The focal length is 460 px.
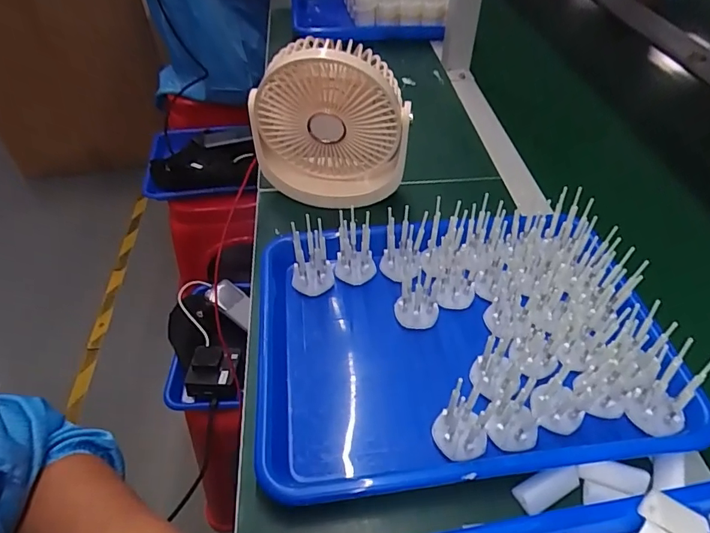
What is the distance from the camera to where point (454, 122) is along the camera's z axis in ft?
2.706

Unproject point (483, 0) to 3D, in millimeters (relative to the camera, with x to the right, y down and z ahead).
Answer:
(191, -395, 686)

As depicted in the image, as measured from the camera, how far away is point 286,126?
473 mm

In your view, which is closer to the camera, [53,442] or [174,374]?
[53,442]

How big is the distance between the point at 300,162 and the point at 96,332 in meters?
1.028

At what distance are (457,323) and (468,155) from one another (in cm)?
56.6

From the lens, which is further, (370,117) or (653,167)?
(653,167)

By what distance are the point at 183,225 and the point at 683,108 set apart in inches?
48.28

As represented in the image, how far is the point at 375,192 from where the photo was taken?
0.513 metres

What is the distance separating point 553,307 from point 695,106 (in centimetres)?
106.3

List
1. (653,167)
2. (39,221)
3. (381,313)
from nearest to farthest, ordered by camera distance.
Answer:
(381,313)
(653,167)
(39,221)

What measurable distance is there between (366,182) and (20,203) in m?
1.488

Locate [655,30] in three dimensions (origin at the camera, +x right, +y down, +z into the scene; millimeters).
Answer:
(790, -620, 1195)

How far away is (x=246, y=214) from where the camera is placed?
3.062 ft

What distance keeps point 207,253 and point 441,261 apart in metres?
0.690

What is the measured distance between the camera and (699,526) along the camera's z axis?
0.930 ft

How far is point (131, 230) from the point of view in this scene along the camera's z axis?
4.968 ft

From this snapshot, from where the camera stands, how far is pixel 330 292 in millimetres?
437

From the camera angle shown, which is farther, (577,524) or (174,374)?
(174,374)

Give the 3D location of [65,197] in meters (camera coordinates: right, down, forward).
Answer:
(-0.974, -0.231, 1.596)

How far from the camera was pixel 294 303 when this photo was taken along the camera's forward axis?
431 millimetres

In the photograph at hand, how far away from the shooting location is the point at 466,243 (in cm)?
44.7

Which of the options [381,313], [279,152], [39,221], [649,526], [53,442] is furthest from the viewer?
[39,221]
